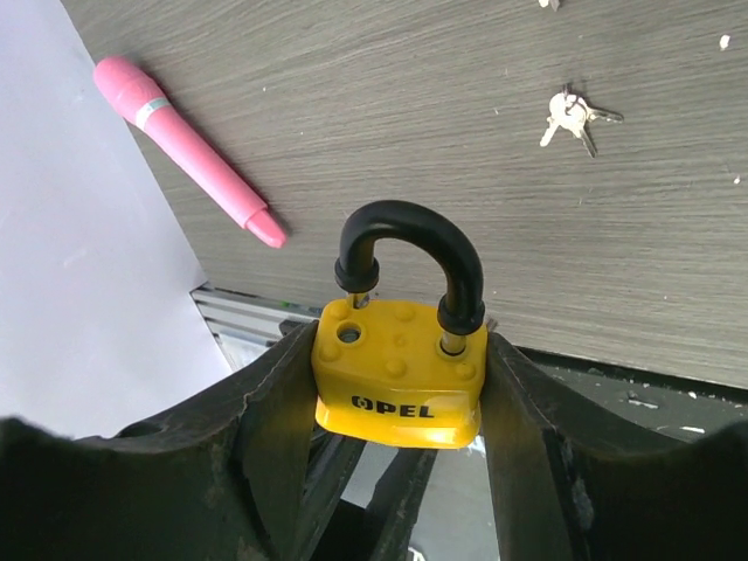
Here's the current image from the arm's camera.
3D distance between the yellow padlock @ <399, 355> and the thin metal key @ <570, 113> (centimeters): 19
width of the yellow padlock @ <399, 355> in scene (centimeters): 4
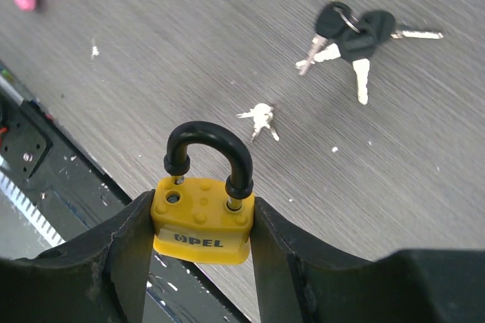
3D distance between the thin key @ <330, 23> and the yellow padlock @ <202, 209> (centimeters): 21
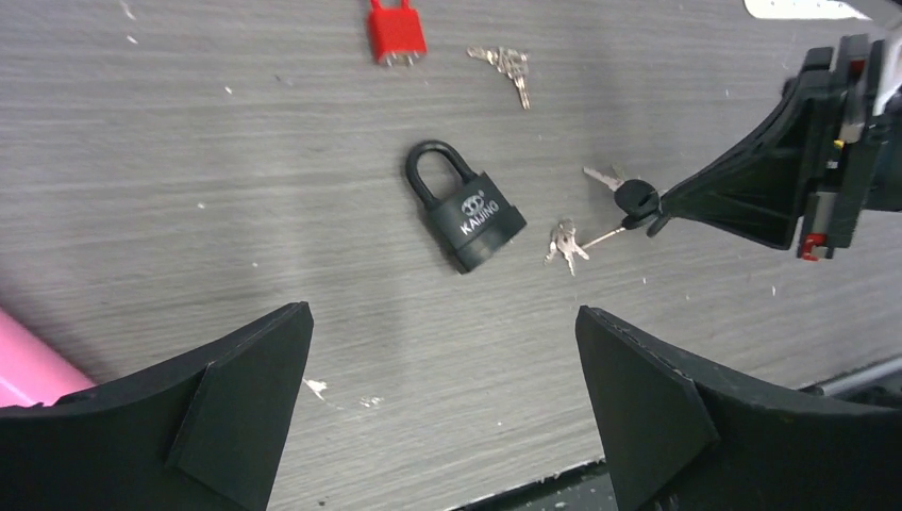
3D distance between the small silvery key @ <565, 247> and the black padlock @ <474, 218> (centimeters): 9
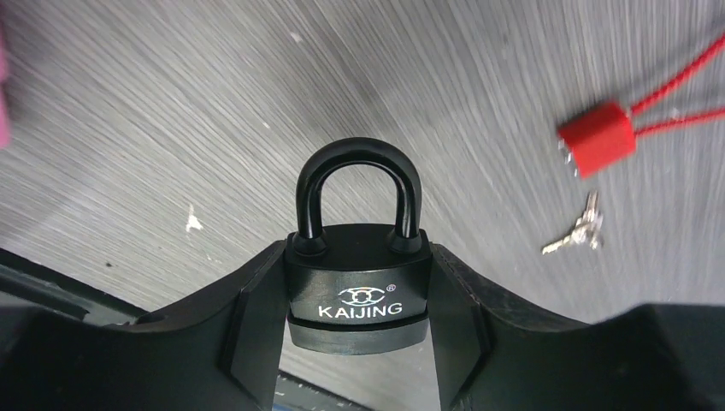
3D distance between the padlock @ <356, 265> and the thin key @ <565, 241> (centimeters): 22
